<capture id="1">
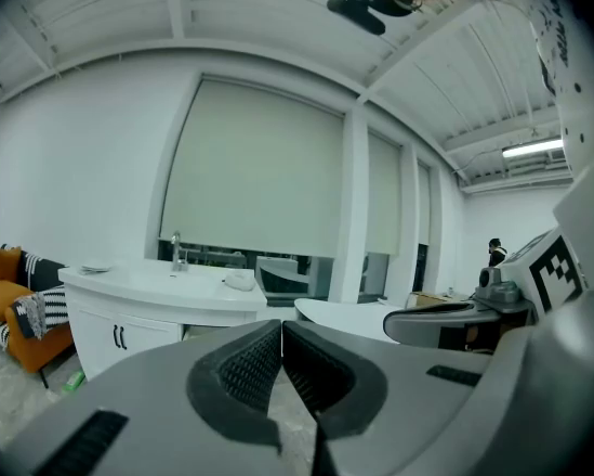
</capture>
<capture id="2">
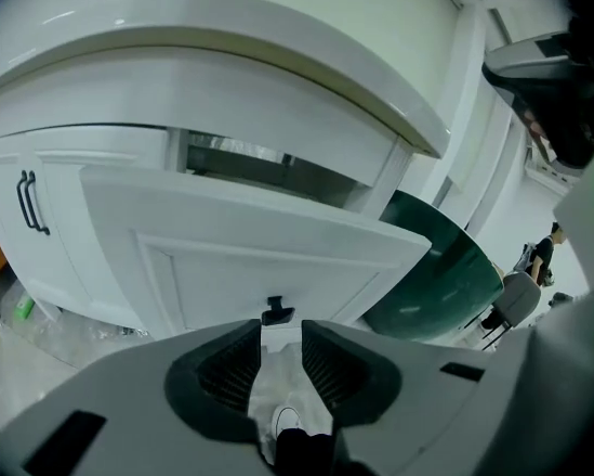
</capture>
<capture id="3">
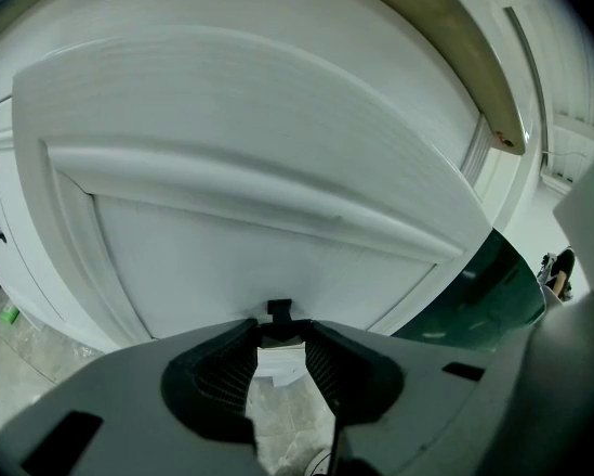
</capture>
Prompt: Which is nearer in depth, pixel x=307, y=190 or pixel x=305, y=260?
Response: pixel x=307, y=190

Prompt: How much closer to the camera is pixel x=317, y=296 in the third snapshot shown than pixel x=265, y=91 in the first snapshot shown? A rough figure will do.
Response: 4 ft

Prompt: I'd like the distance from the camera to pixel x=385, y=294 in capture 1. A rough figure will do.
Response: approximately 6 ft

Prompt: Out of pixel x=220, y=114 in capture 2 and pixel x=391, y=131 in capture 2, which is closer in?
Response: pixel x=220, y=114 in capture 2

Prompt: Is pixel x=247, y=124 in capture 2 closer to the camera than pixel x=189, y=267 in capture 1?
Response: yes

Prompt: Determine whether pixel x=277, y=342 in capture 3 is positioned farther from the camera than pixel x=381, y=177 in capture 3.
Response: yes

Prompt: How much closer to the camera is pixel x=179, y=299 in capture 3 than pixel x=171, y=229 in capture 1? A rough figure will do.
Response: 3 ft

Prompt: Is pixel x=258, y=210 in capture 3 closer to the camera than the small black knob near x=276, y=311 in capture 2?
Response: yes

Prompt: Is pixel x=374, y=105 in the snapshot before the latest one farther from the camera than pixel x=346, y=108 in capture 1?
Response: no

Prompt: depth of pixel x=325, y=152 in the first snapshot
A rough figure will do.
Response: approximately 5 ft

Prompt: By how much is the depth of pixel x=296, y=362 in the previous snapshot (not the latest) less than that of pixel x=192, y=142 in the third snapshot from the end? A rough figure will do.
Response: 2 ft

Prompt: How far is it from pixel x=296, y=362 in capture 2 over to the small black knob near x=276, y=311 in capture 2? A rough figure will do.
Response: approximately 2 ft

